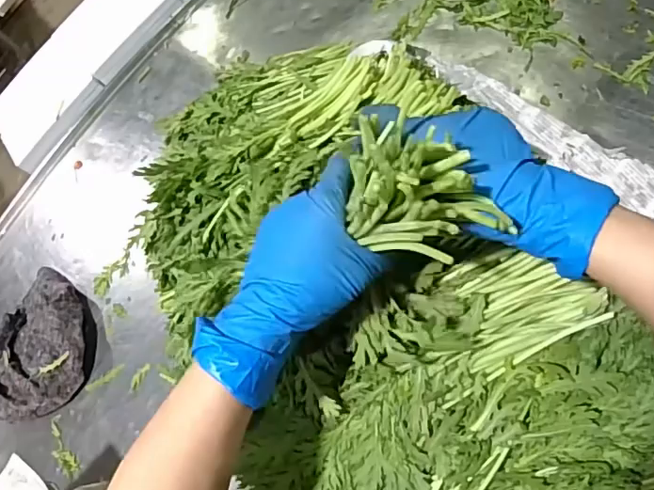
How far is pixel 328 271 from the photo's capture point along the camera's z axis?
32.8cm

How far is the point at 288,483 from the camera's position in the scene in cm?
39.9

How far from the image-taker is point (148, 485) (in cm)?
27.8

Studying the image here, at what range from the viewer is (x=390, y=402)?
392 millimetres

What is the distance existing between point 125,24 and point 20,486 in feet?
5.72

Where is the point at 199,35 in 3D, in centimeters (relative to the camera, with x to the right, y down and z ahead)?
(-21.3, -36.9, 94.3)

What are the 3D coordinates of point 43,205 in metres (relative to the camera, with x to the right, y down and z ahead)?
(-0.498, -0.081, 0.935)

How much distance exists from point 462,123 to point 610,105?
0.36 meters

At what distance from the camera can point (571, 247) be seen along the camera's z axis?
0.942 ft

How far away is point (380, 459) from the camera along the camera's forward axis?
1.282ft

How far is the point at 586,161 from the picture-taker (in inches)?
21.35

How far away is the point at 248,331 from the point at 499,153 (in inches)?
6.88

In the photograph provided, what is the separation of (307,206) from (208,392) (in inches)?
4.83

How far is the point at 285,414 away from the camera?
401mm

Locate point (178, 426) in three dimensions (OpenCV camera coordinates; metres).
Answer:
(-0.080, 0.098, 0.296)

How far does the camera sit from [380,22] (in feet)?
2.53
